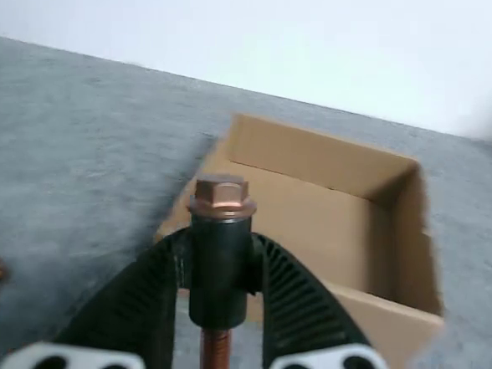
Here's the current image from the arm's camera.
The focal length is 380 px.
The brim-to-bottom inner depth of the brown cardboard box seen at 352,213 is 5.0 centimeters.
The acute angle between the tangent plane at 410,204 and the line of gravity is 1 deg.
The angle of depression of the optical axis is 39 deg.
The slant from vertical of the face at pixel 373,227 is 90 deg.
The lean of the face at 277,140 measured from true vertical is 1 deg.
